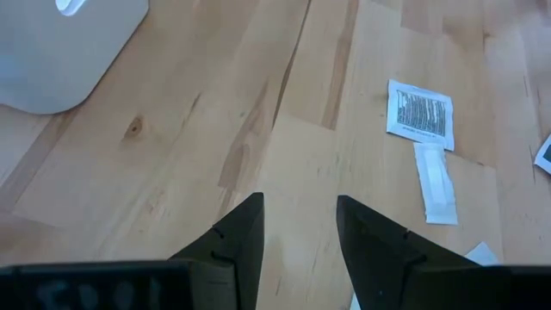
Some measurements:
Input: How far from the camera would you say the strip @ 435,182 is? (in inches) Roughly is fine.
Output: Approximately 8 in.
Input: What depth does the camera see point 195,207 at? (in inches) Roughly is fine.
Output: It's 6 in away.
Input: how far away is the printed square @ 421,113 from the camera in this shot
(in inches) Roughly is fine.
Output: The depth is 9 in.
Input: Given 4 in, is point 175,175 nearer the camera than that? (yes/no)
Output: no
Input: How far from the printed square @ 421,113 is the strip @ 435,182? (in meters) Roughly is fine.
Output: I'd say 0.06 m.
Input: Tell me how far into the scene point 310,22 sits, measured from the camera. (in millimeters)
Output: The camera is 240 mm from point 310,22.
